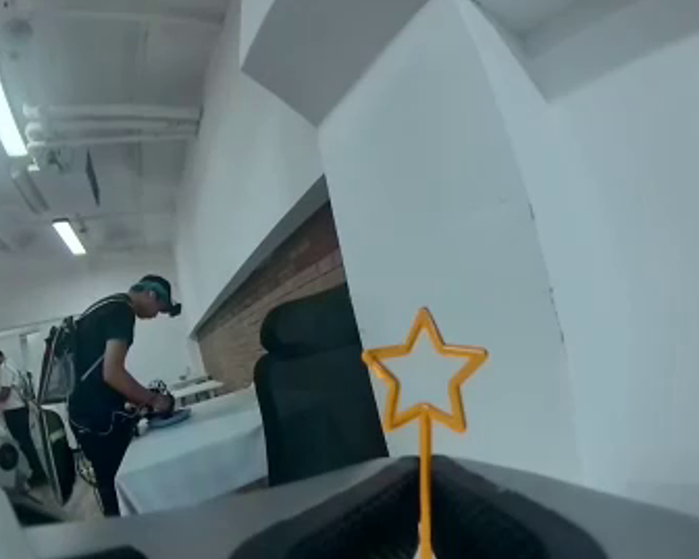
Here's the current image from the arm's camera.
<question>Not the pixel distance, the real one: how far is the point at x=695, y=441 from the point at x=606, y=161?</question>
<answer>Roughly 445mm.</answer>
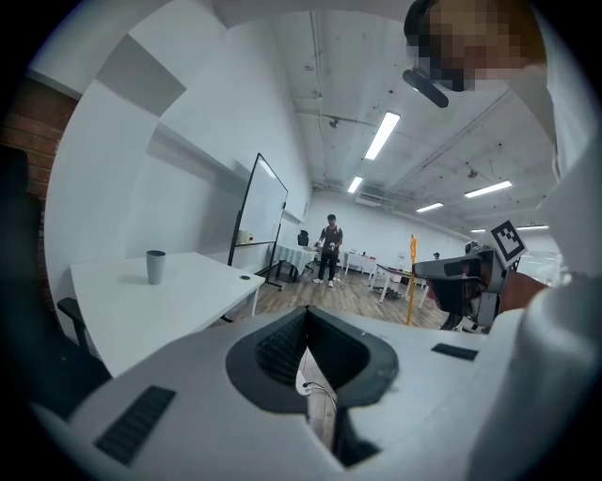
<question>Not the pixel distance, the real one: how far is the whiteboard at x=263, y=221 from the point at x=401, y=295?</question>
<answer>Roughly 3883mm.</answer>
